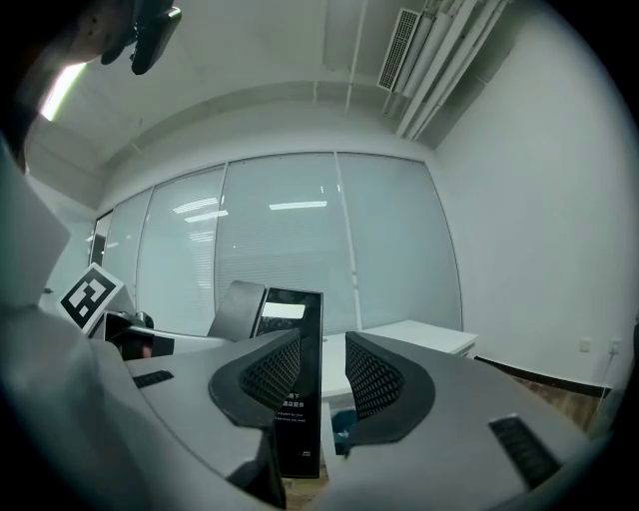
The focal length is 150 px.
please estimate depth for the spot at pixel column 278, row 137
(in centimeters) -> 126.9 cm
How far is the spot at pixel column 410, row 174 from where the picture was taken? (in centimeters) -> 130.7 cm
Compute the depth of the spot at pixel column 381, row 229 in camera coordinates. (in centimeters) -> 115.3 cm
Give me the range from the camera to the spot at pixel column 247, row 167. (in centimeters) -> 118.3 cm
Range to the spot at pixel column 286, row 194? (in centimeters) -> 114.9 cm
